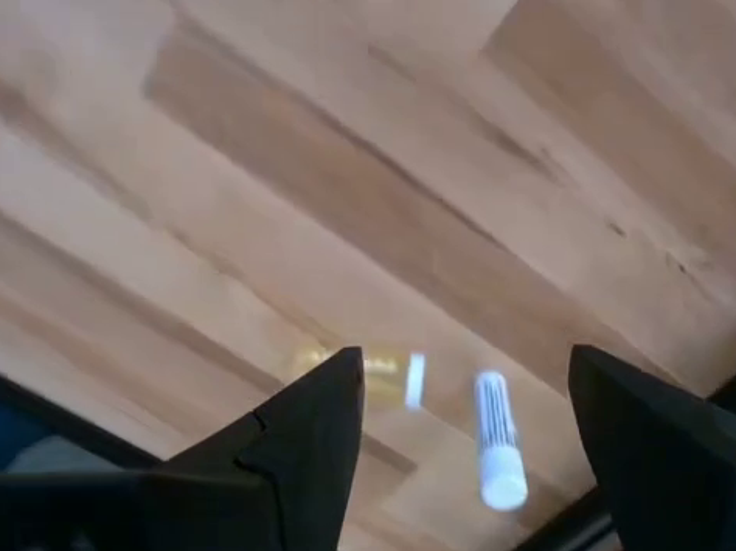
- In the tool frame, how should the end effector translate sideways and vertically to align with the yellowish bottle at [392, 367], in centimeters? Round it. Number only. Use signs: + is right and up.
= [-3, -8]
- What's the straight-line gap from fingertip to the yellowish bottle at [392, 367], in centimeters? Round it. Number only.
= 16
